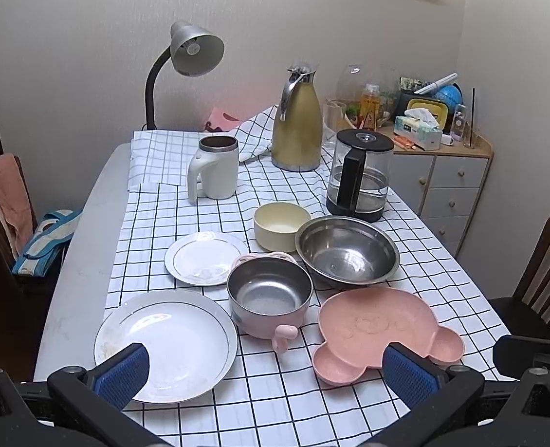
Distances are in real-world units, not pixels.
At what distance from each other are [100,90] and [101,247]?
713 mm

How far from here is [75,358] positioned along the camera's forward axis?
17.75 inches

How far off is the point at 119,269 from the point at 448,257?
65.6 cm

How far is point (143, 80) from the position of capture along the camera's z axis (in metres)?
1.125

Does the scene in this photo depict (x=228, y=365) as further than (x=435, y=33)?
No

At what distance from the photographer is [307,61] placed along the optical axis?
1.233 m

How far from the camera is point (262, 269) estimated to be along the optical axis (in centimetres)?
56.1

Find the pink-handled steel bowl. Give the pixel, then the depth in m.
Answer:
(269, 296), 0.552 m

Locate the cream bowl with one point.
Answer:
(282, 226)

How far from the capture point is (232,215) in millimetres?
785

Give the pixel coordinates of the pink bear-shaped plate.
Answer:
(383,331)

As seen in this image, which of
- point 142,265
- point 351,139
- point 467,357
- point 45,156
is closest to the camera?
point 467,357

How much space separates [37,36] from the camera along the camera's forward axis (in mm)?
921

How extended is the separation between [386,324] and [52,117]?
1242 millimetres

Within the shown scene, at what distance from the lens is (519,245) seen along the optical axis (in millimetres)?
1139

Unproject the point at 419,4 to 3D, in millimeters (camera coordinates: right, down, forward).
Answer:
(571, -881, 1175)

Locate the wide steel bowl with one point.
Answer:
[347,250]

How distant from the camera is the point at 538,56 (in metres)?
0.908

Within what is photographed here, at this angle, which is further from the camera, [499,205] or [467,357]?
[499,205]

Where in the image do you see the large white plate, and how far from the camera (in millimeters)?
(166,346), 482 millimeters

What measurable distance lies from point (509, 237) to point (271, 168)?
3.116ft

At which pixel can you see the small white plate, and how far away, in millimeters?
(205, 257), 662 millimeters

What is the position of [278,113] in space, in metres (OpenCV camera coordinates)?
(0.010, -0.295, 0.942)
